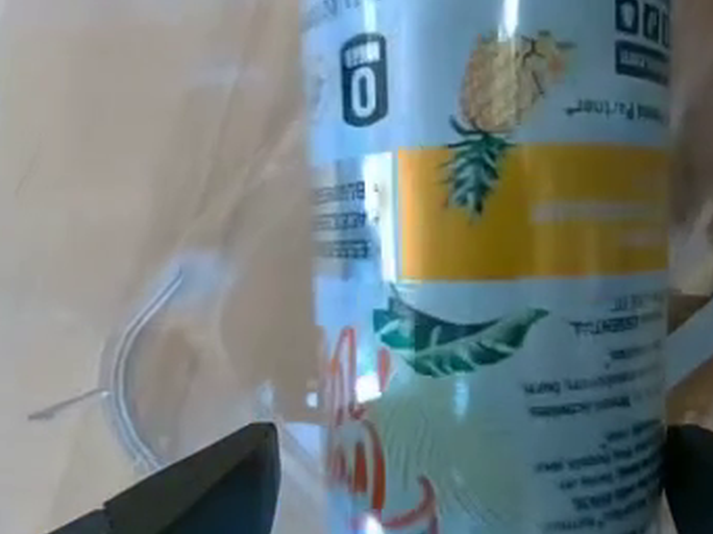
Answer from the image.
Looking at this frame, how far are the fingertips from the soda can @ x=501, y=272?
0.039 m
